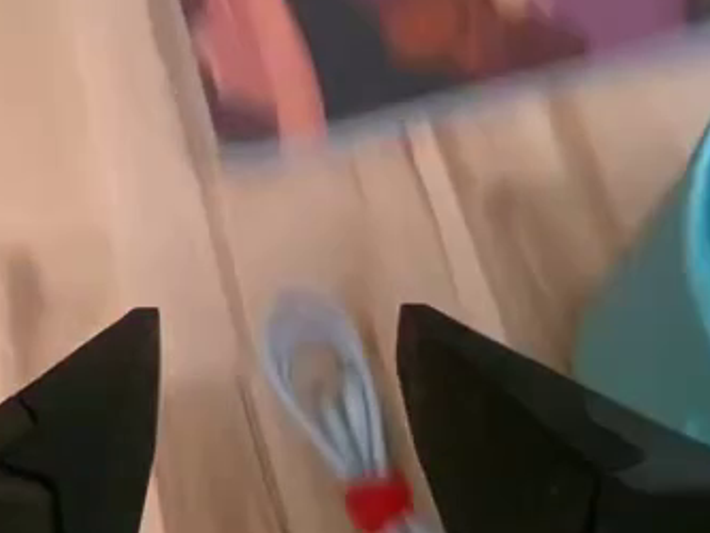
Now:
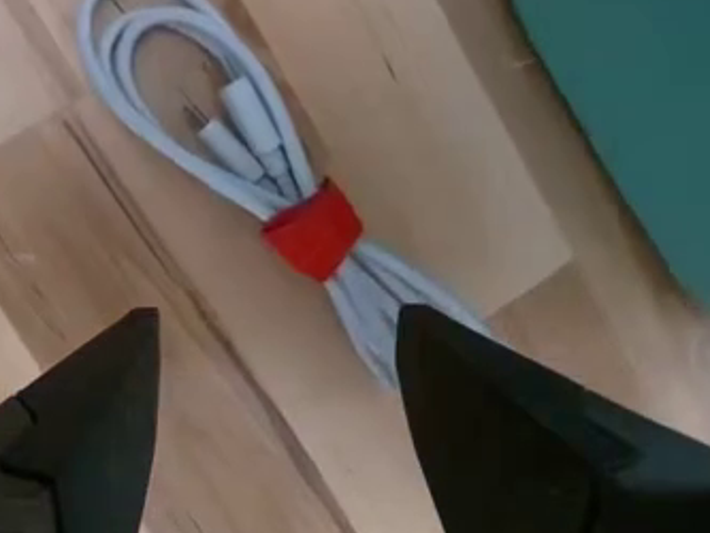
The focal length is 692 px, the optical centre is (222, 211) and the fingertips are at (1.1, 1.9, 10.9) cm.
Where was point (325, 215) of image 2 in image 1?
[389, 496]
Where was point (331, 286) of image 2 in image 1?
out of view
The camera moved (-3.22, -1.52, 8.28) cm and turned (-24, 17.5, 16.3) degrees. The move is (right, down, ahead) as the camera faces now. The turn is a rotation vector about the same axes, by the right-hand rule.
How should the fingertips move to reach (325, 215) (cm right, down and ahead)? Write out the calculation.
Match in image 1: (389, 496)
Lens distortion: small
Without the rotation = (389, 496) rotated by (24, -17.5, -16.3) degrees = (197, 166)
Parallax in x = 197 - 325 = -128 px
Pixels from centre = 197 - 222 = -25 px
Depth = (focal length * move right - pixels from centre * move ahead) / parallax = (692 * (-3.22) - (-25) * 8.28) / (-128) = (-2228.24 - (-207)) / (-128) = -2021.24 / (-128) = 15.8 cm
Right of the camera = (x - centre x) * depth / focal length = (325 - 222) * 15.8 / 692 = 2.4 cm
Down from the camera = (y - centre y) * depth / focal length = (215 - 211) * 15.8 / 692 = 0.1 cm
Offset = (right, down, depth) - fingertips = (2.4, 0.1, 15.8) - (1.1, 1.9, 10.9) = (1.3, -1.8, 4.9) cm
Would the fingertips close on that exact spot? no
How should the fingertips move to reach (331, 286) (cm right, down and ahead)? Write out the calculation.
Match in image 1: out of view, so can't triangulate
Depth by eye: about 16.7 cm
Right of the camera = (x - centre x) * depth / focal length = (331 - 222) * 16.7 / 692 = 2.6 cm
Down from the camera = (y - centre y) * depth / focal length = (286 - 211) * 16.7 / 692 = 1.8 cm
Offset = (right, down, depth) - fingertips = (2.6, 1.8, 16.7) - (1.1, 1.9, 10.9) = (1.5, -0.1, 5.8) cm
Would the fingertips close on that exact spot? no
